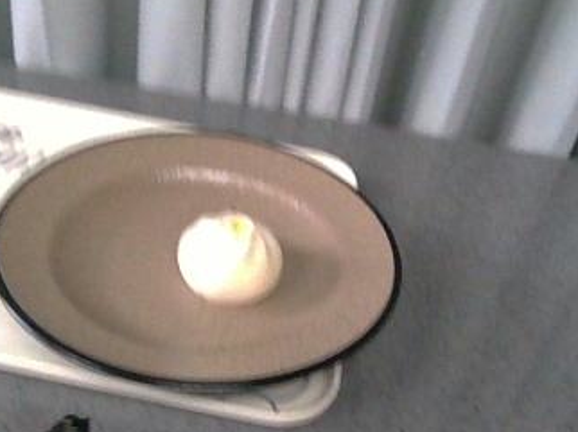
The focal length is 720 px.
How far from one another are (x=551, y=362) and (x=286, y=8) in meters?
0.344

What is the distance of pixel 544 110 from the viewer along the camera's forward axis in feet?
2.096

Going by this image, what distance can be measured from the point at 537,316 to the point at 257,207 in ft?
0.650

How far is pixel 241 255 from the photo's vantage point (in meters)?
0.393

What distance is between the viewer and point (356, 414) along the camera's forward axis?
37.5 cm

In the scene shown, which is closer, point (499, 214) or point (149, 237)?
point (149, 237)

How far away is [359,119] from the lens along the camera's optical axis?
657 mm

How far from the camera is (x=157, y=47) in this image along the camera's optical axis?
0.615m

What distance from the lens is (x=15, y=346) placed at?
14.59 inches

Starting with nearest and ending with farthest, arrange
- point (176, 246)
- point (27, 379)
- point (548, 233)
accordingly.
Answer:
point (27, 379), point (176, 246), point (548, 233)

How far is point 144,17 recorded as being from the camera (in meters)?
0.605

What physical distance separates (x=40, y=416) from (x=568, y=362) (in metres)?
0.310

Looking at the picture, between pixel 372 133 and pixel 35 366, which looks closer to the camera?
pixel 35 366

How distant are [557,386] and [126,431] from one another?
25.1 cm

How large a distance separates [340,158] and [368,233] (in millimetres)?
186

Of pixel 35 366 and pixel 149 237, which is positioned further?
pixel 149 237

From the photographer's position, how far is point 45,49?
2.036 feet

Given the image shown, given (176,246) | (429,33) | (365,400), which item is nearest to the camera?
(365,400)

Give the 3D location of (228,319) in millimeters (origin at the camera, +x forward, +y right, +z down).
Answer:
(391, -33, 58)

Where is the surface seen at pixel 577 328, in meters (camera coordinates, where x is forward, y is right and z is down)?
(0.468, 0.188, 0.074)

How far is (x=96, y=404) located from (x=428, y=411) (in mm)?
177

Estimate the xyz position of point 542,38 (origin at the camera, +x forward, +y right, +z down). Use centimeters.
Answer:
(61.5, 21.1, -14.7)

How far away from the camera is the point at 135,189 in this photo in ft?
1.534
